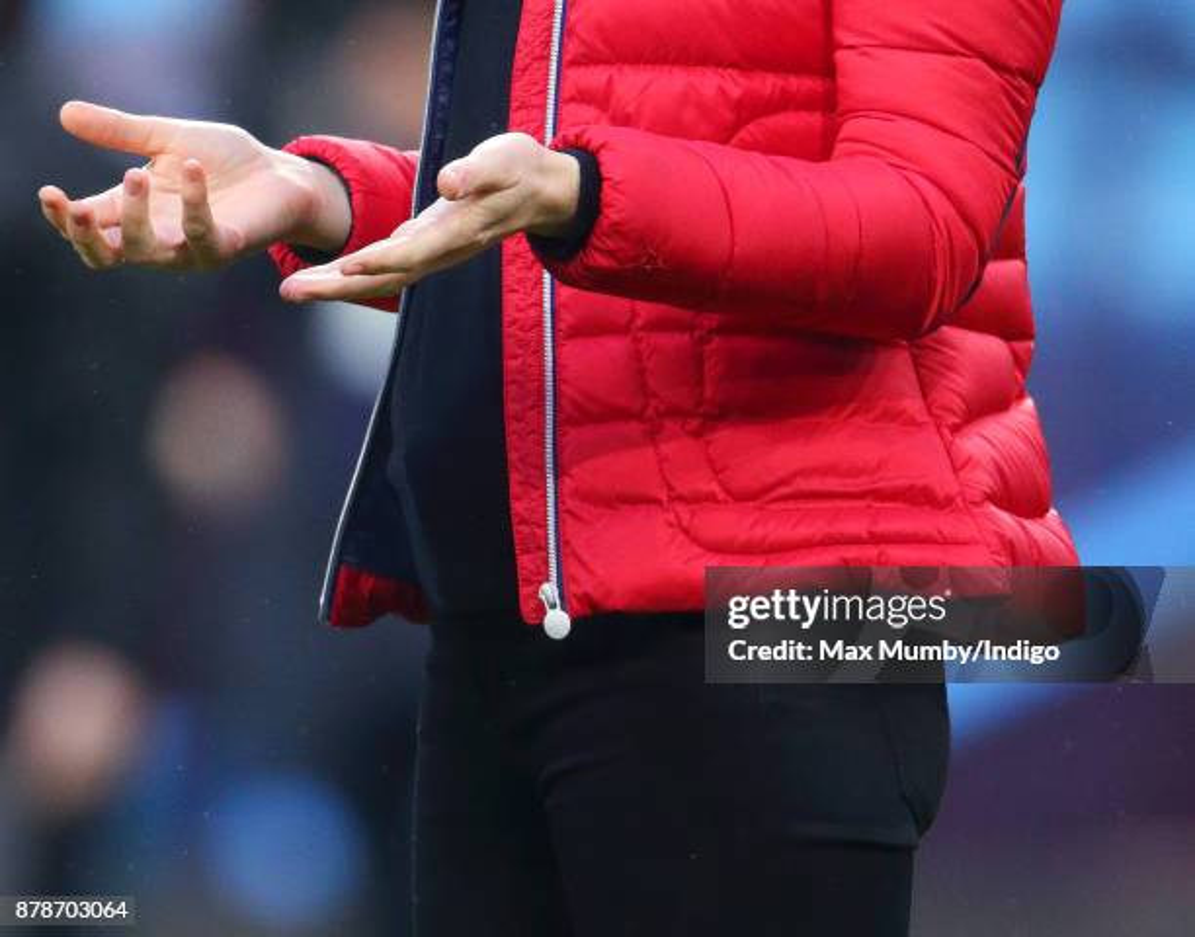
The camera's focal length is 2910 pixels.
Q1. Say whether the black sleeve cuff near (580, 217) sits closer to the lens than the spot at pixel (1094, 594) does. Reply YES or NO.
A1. YES

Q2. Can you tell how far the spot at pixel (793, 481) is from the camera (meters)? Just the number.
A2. 1.78

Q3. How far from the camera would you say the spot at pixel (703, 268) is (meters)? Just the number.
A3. 1.68

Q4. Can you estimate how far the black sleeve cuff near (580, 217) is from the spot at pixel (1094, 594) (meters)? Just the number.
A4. 0.48

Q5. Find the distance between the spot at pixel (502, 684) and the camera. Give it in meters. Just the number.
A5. 1.87

